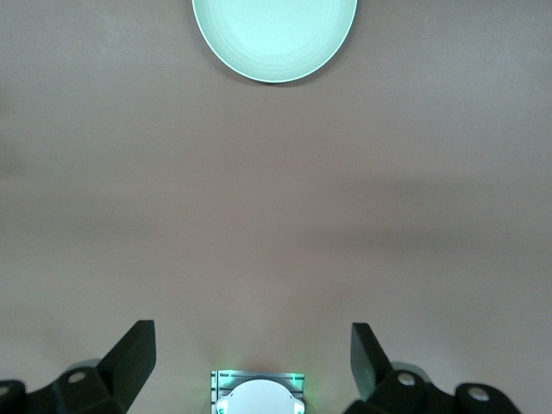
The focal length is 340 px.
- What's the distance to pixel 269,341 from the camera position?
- It's about 667 mm away.
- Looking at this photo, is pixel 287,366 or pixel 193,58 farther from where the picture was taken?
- That's pixel 287,366.
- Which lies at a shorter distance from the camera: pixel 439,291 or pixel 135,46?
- Pixel 135,46, it seems.
